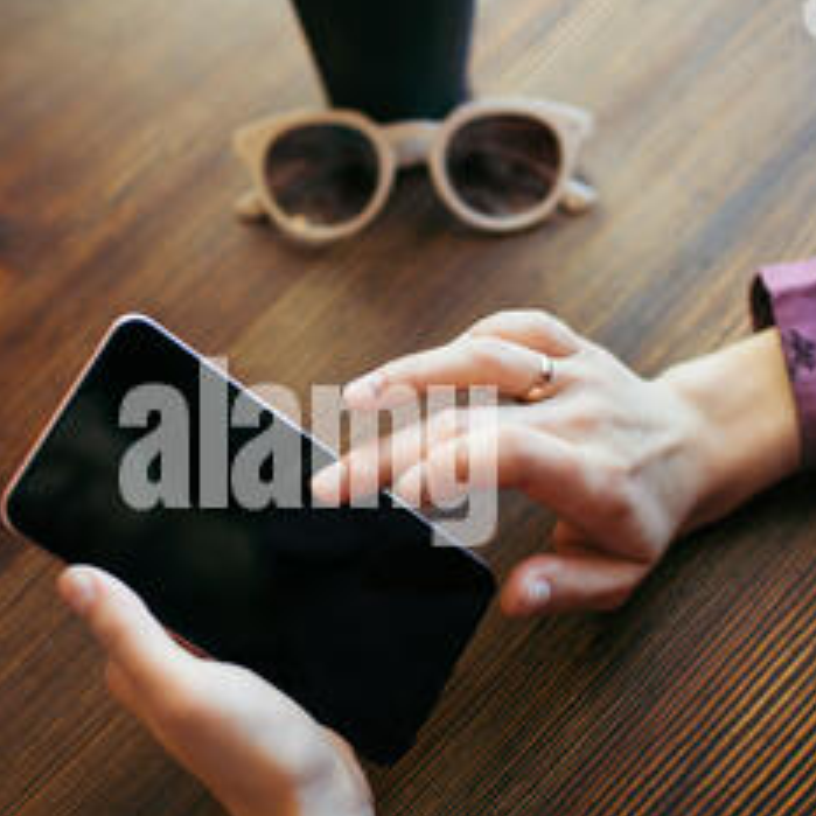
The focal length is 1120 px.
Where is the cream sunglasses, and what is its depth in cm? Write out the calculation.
Position in the image: (457, 152)
Edge pixels: (250, 173), (576, 159)
Apparent size = sqrt((576 - 250)^2 + (173 - 159)^2) = 326 px
Real size ≈ 12.9 cm
Depth = focal length * real size / apparent size = 1120 * 12.9 / 326 = 44.3 cm
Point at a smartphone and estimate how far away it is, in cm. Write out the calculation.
Position in the image: (246, 548)
Edge pixels: (64, 404), (443, 681)
Apparent size = sqrt((443 - 64)^2 + (681 - 404)^2) = 469 px
Real size ≈ 16.3 cm
Depth = focal length * real size / apparent size = 1120 * 16.3 / 469 = 38.9 cm
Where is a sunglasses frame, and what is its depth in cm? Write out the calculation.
Position in the image: (411, 155)
Edge pixels: (250, 173), (579, 152)
Apparent size = sqrt((579 - 250)^2 + (173 - 152)^2) = 330 px
Real size ≈ 12.9 cm
Depth = focal length * real size / apparent size = 1120 * 12.9 / 330 = 43.8 cm
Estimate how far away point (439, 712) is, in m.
0.398
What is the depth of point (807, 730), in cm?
38.3
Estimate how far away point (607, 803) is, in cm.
38.6
